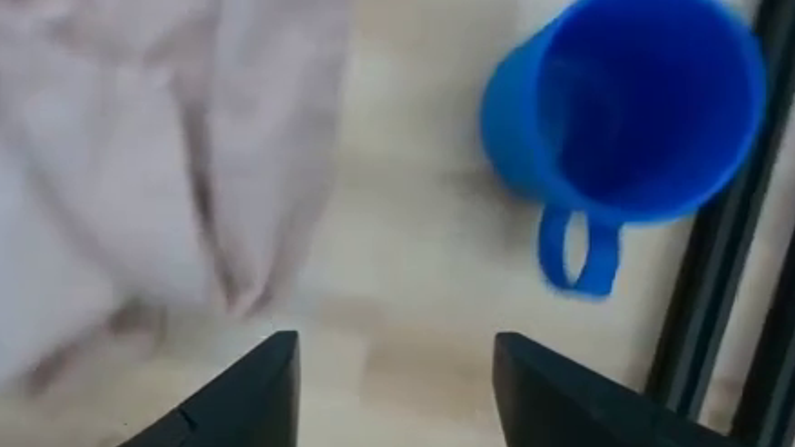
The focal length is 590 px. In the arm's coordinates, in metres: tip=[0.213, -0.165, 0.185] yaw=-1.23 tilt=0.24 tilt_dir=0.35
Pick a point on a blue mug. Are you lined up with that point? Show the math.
Blue mug: at (627, 95)
Where the gripper would land: (376, 244)
Error right in the picture ≈ 0.122 m
Error up in the picture ≈ 0.075 m
Picture right, in the arm's axes = (cos(yaw), sin(yaw)) = (cos(-1.23), sin(-1.23)) = (0.334, -0.942)
Picture up, in the arm's axes = (-sin(yaw), cos(yaw)) = (0.942, 0.334)
Move = error right * picture right + error up * picture up = 0.122 * (0.334, -0.942) + 0.075 * (0.942, 0.334) = (0.111, -0.090) m
Target = tip + move = (0.213, -0.165) + (0.111, -0.090) = (0.324, -0.255) m
Distance to move = sqrt(0.111^2 + (-0.090)^2) = 0.143 m
Lined up (within 0.02 m)? 0.143 >= 0.02, so no
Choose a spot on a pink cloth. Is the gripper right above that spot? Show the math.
Pink cloth: at (58, 88)
Where the gripper would land: (376, 244)
Error right in the picture ≈ -0.142 m
Error up in the picture ≈ 0.073 m
Picture right, in the arm's axes = (cos(yaw), sin(yaw)) = (cos(-1.23), sin(-1.23)) = (0.334, -0.942)
Picture up, in the arm's axes = (-sin(yaw), cos(yaw)) = (0.942, 0.334)
Move = error right * picture right + error up * picture up = -0.142 * (0.334, -0.942) + 0.073 * (0.942, 0.334) = (0.021, 0.158) m
Target = tip + move = (0.213, -0.165) + (0.021, 0.158) = (0.234, -0.007) m
Distance to move = sqrt(0.021^2 + 0.158^2) = 0.159 m
Lined up (within 0.02 m)? 0.159 >= 0.02, so no
